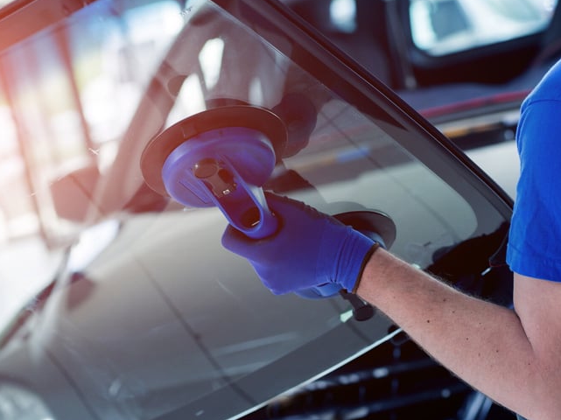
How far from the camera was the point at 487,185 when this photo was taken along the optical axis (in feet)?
3.45

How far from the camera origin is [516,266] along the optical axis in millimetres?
885

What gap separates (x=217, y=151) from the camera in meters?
0.86

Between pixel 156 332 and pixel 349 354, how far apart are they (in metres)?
0.41

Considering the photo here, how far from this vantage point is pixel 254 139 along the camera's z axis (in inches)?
34.3

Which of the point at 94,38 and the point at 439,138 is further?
the point at 94,38

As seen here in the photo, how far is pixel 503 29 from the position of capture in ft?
9.99

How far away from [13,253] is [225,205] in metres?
3.19

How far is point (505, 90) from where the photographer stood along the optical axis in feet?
9.46

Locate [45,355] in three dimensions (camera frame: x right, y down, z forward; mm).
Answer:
(-451, 279, 1438)

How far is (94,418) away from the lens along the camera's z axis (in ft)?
4.28

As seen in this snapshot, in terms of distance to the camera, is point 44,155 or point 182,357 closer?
point 182,357

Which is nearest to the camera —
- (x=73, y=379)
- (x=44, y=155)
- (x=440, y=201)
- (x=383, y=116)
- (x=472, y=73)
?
(x=383, y=116)

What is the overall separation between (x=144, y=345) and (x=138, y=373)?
0.06 meters

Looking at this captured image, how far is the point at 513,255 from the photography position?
0.89 metres

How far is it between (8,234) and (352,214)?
1.34 m

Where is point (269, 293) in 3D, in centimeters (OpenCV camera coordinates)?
(-2, 14, 126)

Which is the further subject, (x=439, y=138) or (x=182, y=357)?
(x=182, y=357)

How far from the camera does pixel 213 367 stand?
4.52ft

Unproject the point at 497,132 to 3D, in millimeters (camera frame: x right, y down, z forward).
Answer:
(609, -217, 2135)

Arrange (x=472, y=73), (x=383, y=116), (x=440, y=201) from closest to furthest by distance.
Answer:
(x=383, y=116) → (x=440, y=201) → (x=472, y=73)

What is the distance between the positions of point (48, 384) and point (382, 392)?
0.80 meters

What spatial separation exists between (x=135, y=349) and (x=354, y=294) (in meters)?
0.50
